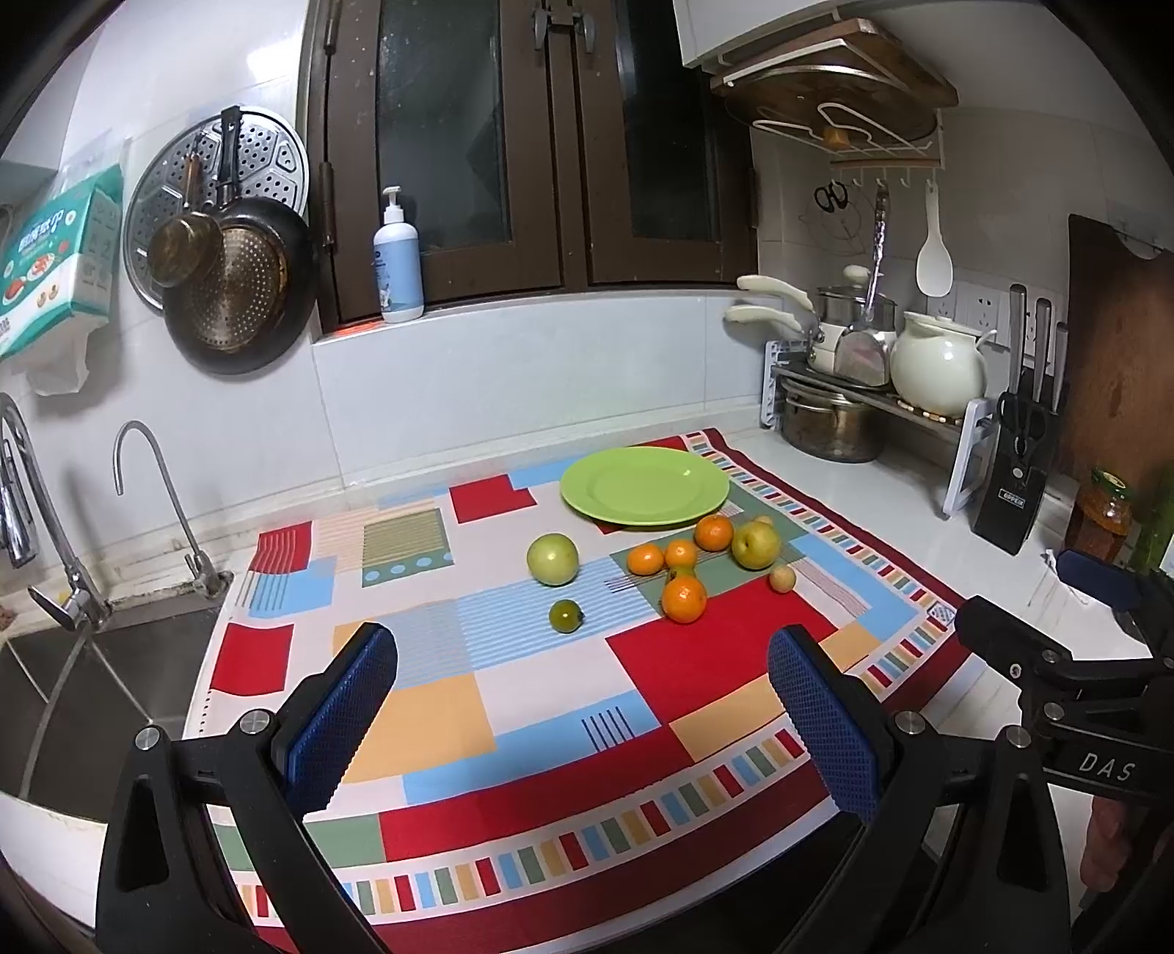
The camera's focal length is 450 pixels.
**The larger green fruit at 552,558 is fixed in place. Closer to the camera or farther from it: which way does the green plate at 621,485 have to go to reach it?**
closer

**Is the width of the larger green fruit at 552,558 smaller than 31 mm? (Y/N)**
N

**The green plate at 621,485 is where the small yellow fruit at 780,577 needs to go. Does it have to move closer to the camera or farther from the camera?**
farther

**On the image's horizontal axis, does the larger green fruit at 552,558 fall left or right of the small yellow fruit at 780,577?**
left

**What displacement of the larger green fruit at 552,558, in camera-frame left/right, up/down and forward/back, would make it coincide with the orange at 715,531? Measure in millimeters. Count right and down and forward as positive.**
+168, -21, +39

